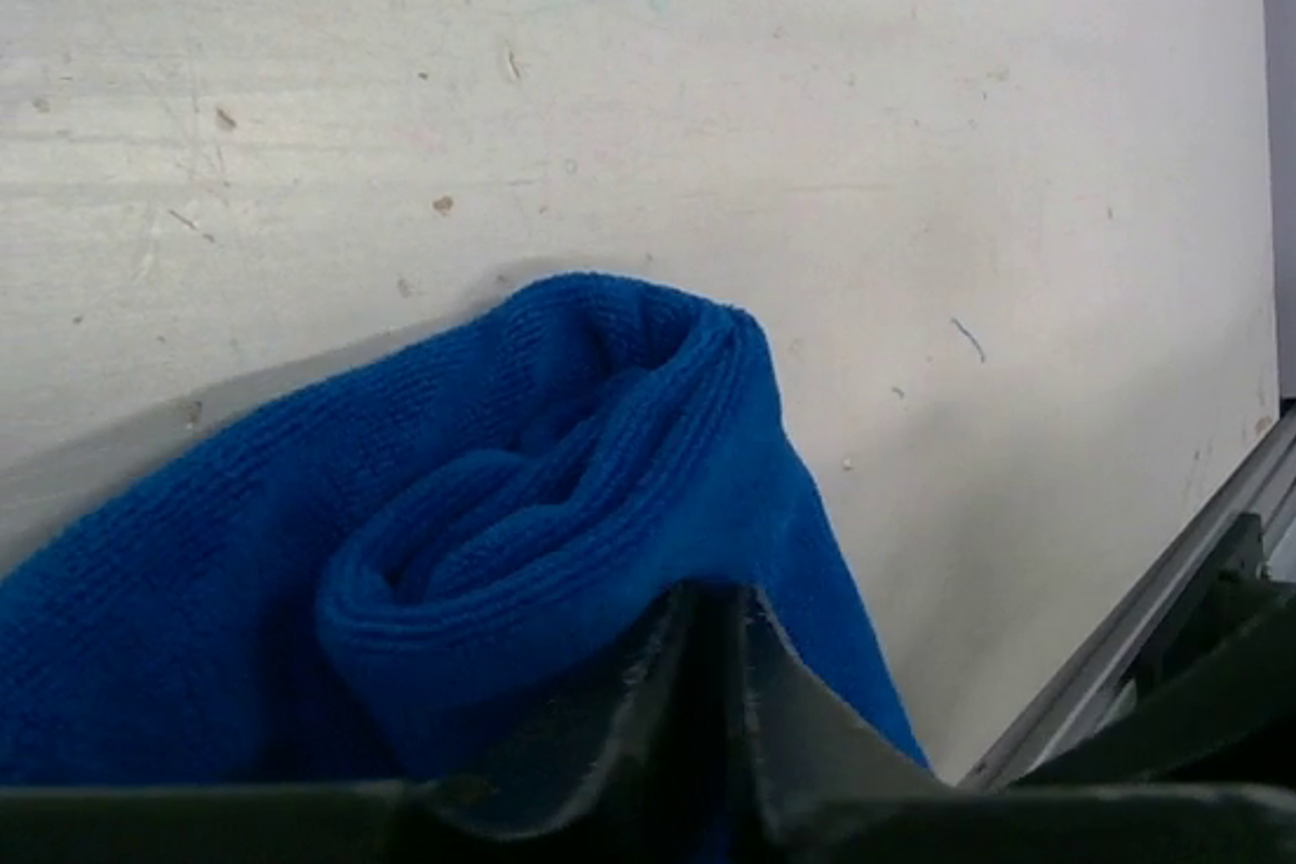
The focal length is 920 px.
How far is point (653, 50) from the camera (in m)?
0.182
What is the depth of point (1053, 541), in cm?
33.8
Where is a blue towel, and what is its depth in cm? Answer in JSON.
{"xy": [336, 592], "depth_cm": 11.4}
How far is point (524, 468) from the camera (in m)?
0.136
